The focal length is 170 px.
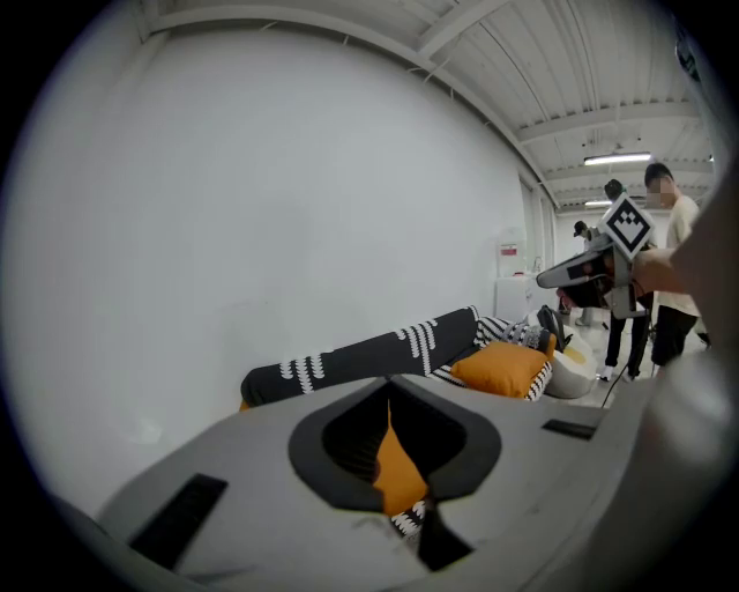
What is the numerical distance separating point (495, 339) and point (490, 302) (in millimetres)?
513

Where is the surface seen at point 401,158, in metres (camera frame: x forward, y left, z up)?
(0.887, -0.132, 0.780)

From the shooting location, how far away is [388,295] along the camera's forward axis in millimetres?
915

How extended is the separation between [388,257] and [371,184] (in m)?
0.391

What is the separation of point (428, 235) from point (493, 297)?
41.04 inches

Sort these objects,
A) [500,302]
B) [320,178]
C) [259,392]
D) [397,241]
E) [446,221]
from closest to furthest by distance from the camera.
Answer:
[259,392]
[320,178]
[397,241]
[446,221]
[500,302]

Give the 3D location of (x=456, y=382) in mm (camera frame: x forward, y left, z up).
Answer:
(832, -422, -501)

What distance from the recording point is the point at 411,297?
0.993 metres

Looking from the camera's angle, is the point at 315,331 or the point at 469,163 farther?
the point at 469,163

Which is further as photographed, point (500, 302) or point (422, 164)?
point (500, 302)

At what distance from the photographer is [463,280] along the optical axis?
1239 mm

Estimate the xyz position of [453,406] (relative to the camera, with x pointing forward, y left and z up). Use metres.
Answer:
(0.065, -0.033, -0.052)

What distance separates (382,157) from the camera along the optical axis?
32.54 inches

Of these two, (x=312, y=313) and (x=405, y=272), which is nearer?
(x=312, y=313)

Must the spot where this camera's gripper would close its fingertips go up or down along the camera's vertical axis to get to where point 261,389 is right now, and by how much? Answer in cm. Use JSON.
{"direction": "down", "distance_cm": 34.2}

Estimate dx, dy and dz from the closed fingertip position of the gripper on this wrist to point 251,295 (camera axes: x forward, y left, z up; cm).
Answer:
(48.8, 51.4, 3.2)

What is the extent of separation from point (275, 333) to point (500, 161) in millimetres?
2753

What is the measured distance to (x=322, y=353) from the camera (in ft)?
2.442

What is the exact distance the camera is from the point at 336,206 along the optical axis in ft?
2.423

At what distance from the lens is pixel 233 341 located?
0.566 meters

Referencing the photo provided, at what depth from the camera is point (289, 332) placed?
0.681 meters

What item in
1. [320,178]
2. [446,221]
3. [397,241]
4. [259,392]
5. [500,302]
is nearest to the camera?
[259,392]

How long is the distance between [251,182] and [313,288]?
0.523 metres

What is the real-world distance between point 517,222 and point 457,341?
189.9 cm

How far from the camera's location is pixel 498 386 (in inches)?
23.46

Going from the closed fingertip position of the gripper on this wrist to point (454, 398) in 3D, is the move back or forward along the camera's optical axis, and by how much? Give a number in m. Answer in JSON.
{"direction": "back", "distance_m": 0.038}

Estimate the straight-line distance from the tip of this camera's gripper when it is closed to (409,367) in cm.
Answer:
87.5
